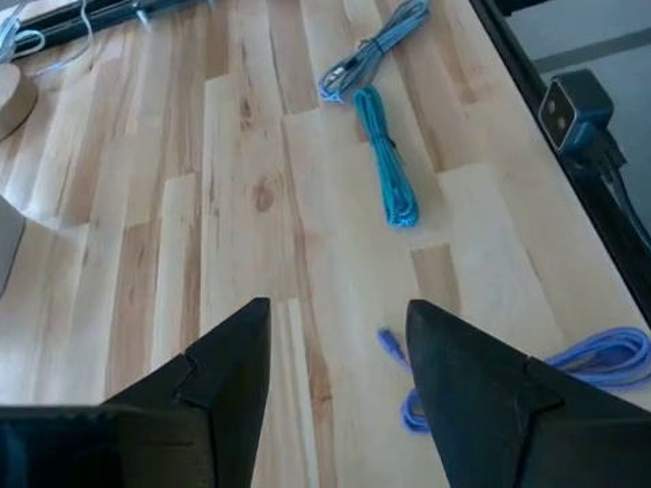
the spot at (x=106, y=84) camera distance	583 mm
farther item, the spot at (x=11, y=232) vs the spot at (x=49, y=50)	The spot at (x=49, y=50)
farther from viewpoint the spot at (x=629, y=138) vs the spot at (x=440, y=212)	The spot at (x=629, y=138)
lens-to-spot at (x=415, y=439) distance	291 mm
